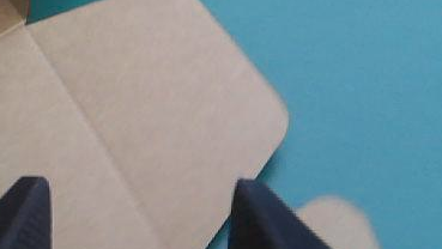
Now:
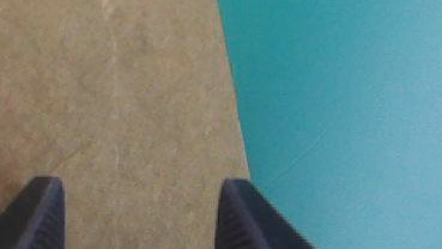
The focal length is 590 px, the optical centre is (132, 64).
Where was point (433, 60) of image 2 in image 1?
out of view
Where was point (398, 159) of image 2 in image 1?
out of view
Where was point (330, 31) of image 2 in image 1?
out of view
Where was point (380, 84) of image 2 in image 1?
out of view
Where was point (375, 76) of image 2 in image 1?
out of view
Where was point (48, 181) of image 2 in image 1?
on the gripper
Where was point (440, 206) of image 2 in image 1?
out of view
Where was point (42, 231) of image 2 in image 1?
on the gripper
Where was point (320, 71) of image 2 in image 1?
out of view
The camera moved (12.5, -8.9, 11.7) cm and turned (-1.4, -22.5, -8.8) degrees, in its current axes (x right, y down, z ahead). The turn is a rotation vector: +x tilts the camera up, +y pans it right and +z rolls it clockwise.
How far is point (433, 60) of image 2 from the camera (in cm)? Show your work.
Match in image 1: out of view, so can't triangulate
Depth by eye ≈ 26.9 cm
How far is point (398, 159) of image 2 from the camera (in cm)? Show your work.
Match in image 1: out of view, so can't triangulate
Depth by eye ≈ 24.9 cm
